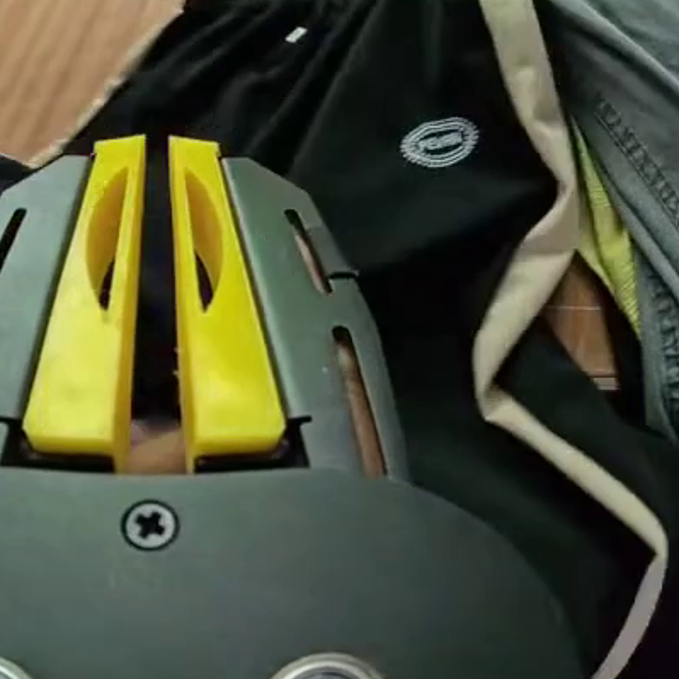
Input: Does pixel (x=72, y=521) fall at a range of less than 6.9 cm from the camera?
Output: yes
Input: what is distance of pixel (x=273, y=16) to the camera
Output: It's about 43.0 cm away.
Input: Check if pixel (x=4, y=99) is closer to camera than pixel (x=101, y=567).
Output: no
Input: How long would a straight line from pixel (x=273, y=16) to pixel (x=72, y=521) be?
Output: It comes to 52.8 cm.
